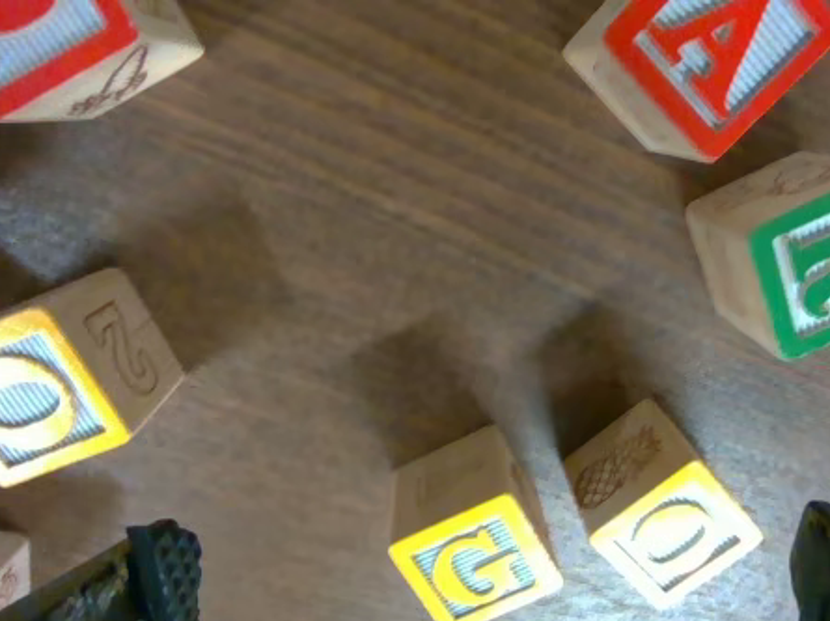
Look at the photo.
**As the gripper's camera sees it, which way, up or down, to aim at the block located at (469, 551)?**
Down.

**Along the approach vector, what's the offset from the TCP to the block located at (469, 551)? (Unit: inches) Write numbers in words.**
One inch.

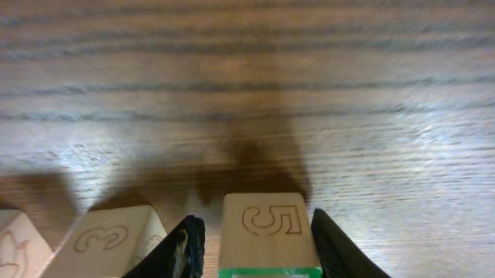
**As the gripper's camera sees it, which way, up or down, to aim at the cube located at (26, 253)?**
Down.

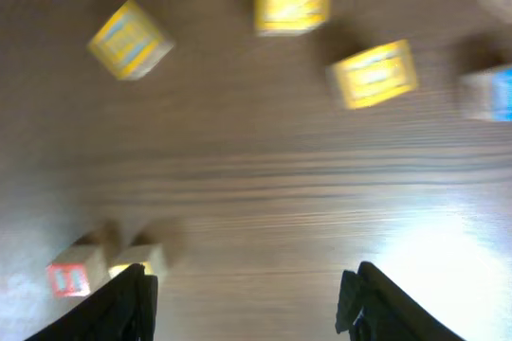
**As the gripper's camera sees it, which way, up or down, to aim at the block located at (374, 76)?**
Up.

